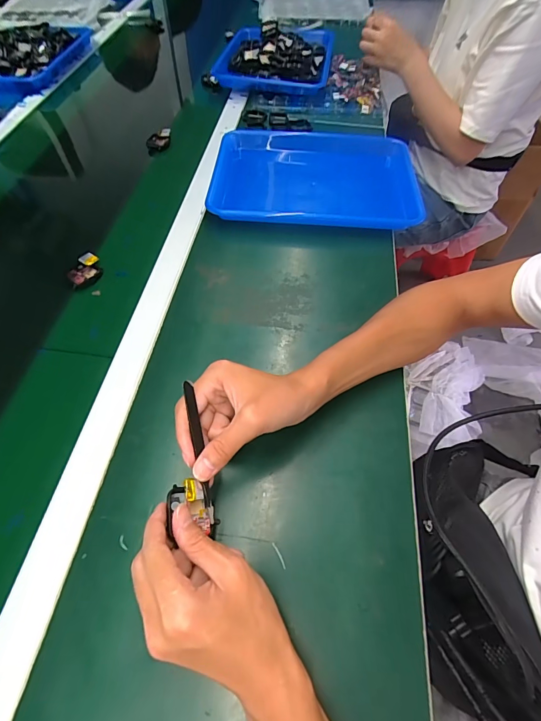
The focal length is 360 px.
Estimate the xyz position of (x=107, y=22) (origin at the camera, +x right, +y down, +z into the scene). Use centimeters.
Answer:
(-47.4, -98.5, 105.7)

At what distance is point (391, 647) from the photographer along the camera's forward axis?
0.283 metres

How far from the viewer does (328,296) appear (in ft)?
1.589

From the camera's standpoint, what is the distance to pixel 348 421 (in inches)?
15.23

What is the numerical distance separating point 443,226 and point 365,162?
15.31 inches

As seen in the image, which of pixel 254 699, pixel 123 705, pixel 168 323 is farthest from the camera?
pixel 168 323

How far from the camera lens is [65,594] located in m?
0.303

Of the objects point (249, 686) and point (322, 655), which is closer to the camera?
point (249, 686)

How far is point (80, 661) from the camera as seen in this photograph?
0.922ft

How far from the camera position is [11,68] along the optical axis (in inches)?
31.27

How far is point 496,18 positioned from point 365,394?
2.455 ft

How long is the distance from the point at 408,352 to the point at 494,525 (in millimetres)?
240

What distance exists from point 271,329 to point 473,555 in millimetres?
323

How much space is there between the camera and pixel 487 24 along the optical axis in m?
0.660

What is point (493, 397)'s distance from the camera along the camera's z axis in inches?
46.06

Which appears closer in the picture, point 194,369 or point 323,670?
point 323,670

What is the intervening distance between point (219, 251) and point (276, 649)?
1.535 ft

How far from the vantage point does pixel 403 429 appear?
1.262 ft

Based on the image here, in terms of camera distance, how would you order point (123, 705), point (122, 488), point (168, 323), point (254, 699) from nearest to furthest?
point (254, 699) → point (123, 705) → point (122, 488) → point (168, 323)

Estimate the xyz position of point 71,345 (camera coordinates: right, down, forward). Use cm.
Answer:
(-24.2, -1.8, 44.3)

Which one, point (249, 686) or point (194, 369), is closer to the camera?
point (249, 686)

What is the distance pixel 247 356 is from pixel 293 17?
115.4 centimetres

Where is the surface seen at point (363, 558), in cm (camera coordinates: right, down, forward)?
(8.2, 17.3, 31.9)
